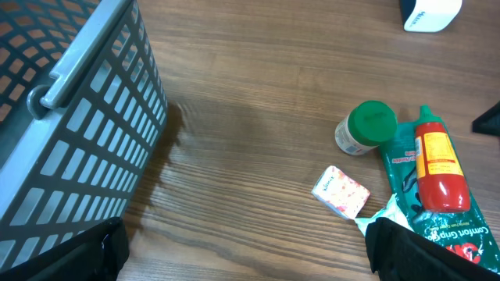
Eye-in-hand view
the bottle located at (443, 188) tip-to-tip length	172 mm
